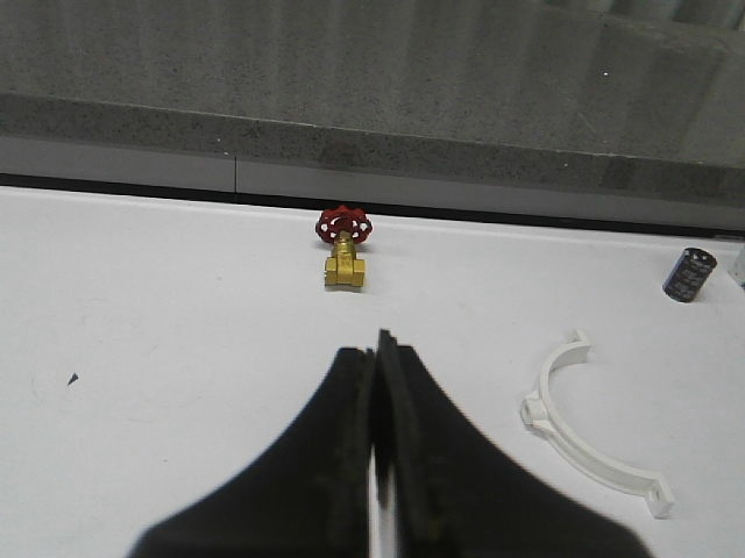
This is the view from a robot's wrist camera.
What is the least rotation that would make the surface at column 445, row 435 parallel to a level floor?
roughly 32°
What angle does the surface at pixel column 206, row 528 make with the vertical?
roughly 51°
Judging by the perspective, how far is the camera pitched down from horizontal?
roughly 40°
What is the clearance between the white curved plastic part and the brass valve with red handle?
roughly 0.159 m
